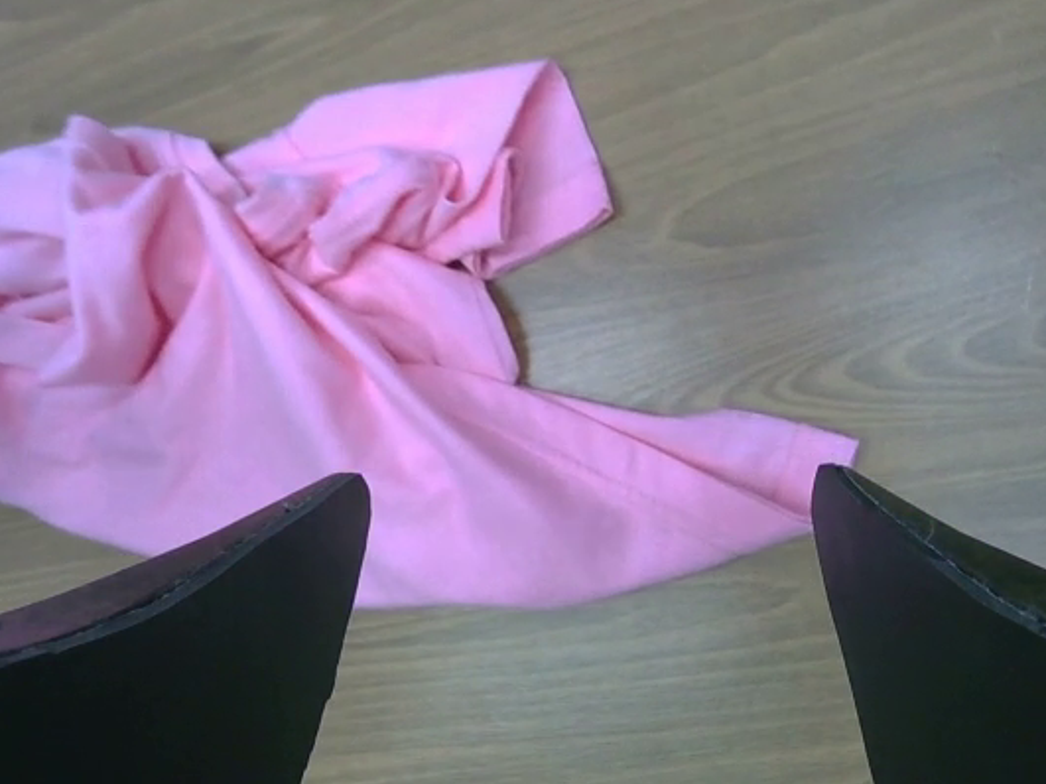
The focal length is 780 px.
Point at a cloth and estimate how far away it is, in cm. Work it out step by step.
Pixel: (213, 333)
Edge pixels: (372, 88), (433, 602)
Span in pixels = sqrt((433 - 372)**2 + (602 - 88)**2) = 518 px
True span ~ 21.6 cm
Distance from the camera = focal length * true span / span in pixels = 780 * 21.6 / 518 = 32.5 cm
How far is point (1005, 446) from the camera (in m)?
0.270
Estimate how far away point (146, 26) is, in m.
0.382
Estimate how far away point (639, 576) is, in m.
0.286
